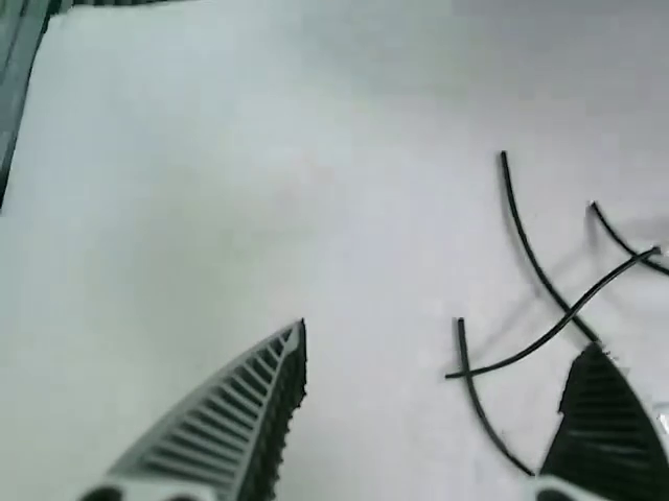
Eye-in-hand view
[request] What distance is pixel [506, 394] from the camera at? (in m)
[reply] 0.252m
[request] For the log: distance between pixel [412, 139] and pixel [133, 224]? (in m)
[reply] 0.189m
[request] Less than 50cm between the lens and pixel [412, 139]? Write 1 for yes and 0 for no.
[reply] 1
